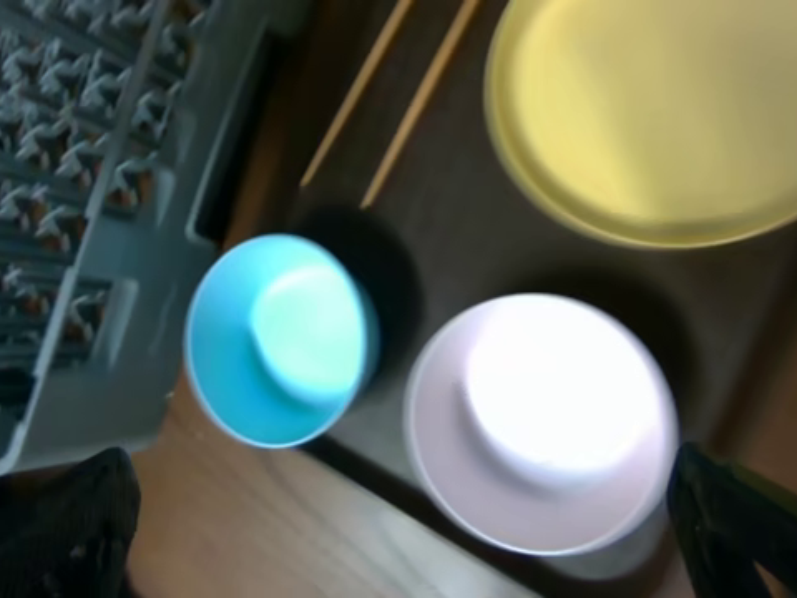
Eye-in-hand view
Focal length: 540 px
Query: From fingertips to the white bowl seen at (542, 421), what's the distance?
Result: About 0.207m.
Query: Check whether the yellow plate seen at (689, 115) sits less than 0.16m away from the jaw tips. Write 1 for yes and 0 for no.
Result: 0
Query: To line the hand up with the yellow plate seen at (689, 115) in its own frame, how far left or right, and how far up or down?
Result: 0.149m to the right and 0.042m up.
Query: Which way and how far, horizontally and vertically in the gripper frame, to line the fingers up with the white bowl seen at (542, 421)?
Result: 0.078m to the right and 0.106m down.
